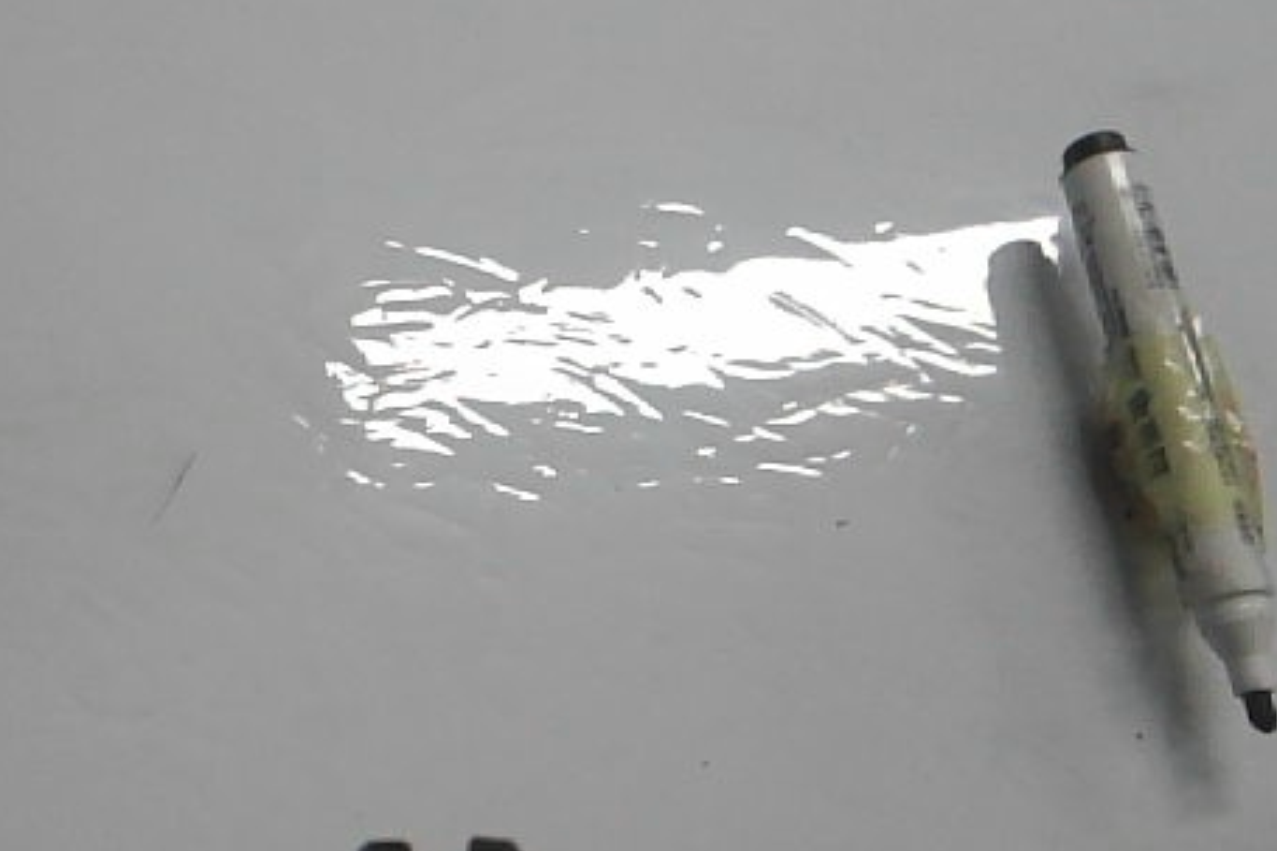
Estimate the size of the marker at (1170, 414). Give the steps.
Physical size: about 13.0 cm
Edges: (1078, 138), (1274, 727)
Size in pixels = sqrt((1274 - 1078)^2 + (727 - 138)^2) = 621 px
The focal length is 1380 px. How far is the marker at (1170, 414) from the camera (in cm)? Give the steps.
Depth = focal length * physical size / size in pixels = 1380 * 13.0 / 621 = 28.9 cm
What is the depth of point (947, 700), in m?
0.28
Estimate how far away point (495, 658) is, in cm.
28.4
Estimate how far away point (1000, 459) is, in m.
0.30
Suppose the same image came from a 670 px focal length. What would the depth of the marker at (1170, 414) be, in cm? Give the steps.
Depth = focal length * physical size / size in pixels = 670 * 13.0 / 621 = 14.0 cm
